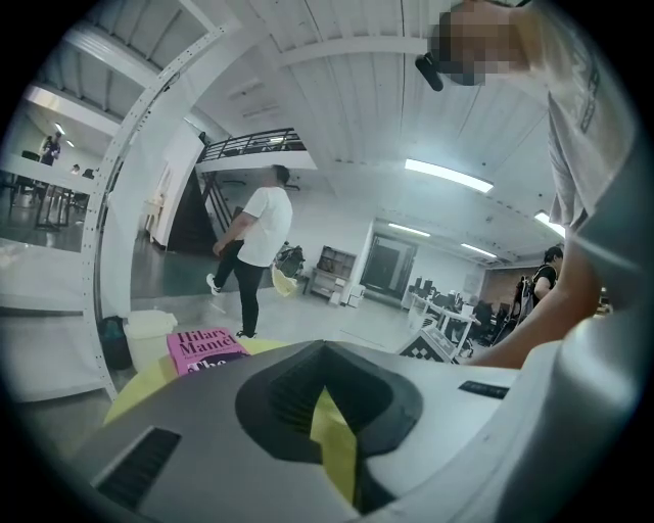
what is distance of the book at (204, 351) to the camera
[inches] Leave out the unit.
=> 10.2
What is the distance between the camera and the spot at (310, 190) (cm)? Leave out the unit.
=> 409.1
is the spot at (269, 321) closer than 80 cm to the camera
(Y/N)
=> N
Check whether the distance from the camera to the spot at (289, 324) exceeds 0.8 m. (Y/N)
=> Y
